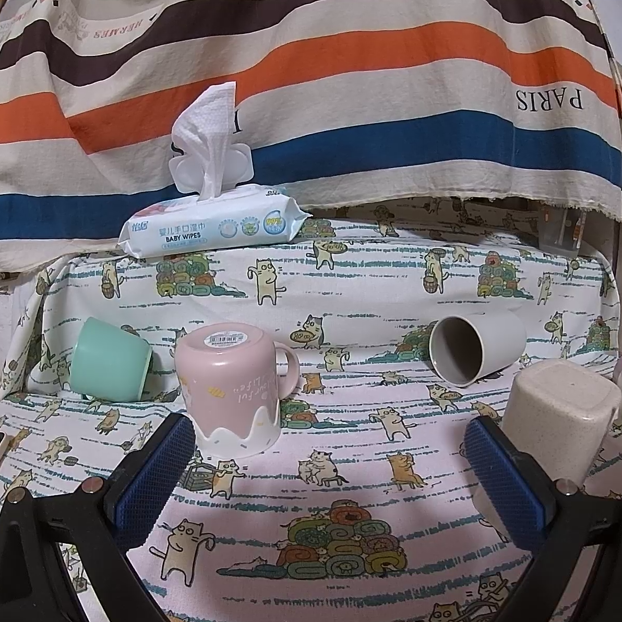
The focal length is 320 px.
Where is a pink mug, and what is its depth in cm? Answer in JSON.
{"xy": [232, 387], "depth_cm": 21.8}
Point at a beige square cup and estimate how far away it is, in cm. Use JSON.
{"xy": [561, 419], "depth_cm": 12.1}
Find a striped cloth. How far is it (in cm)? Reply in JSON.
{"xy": [329, 80], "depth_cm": 32.0}
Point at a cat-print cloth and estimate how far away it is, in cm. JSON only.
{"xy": [329, 497], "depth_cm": 20.2}
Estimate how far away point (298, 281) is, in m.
0.35
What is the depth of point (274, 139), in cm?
36.7
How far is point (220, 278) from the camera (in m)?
0.34
